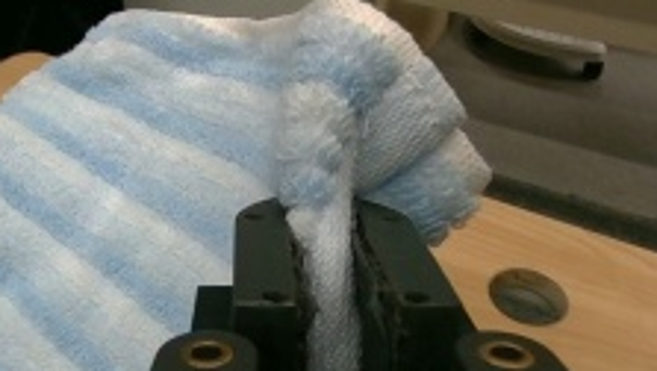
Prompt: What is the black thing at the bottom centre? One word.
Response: gripper

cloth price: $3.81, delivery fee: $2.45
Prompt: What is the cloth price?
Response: $3.81

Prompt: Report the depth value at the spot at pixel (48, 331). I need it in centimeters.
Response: 12.1 cm

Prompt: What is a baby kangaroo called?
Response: a joey

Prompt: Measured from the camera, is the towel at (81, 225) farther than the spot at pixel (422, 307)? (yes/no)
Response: yes

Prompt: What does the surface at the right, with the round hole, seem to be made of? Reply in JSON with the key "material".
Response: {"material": "wood"}

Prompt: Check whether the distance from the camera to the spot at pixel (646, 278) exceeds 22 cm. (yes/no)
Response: yes

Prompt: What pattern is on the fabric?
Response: blue and white stripes

